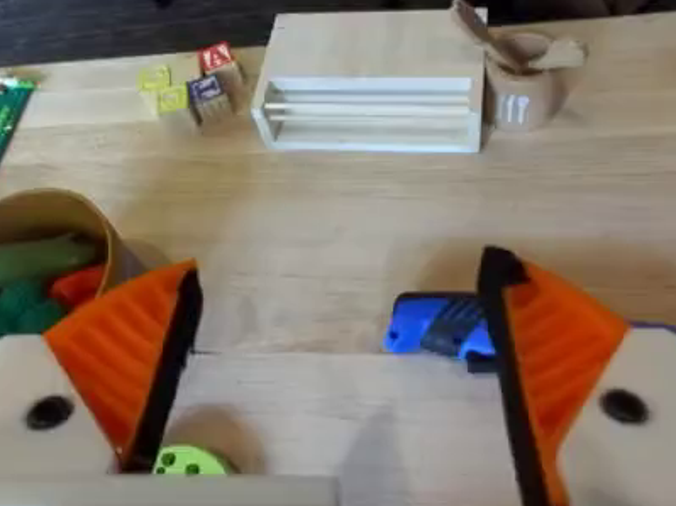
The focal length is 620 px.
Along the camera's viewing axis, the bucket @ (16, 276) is 43.5 cm out.
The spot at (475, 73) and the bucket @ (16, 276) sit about 37.6 cm from each other.
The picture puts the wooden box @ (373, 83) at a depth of 50.5 cm.
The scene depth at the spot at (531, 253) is 46.9 cm.
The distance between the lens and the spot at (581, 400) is 11.9 cm.
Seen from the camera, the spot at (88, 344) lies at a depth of 13.4 cm.
